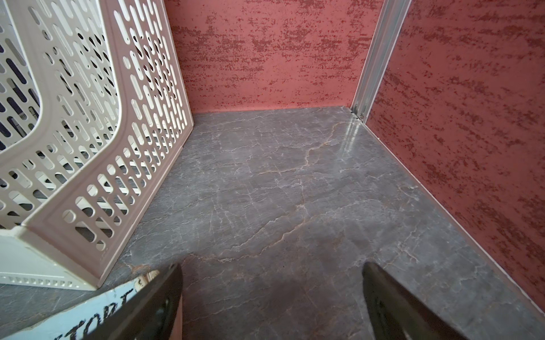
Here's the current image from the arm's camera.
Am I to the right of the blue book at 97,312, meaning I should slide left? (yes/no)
Yes.

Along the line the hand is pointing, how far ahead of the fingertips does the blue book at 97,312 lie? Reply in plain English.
Around 1.3 cm forward.

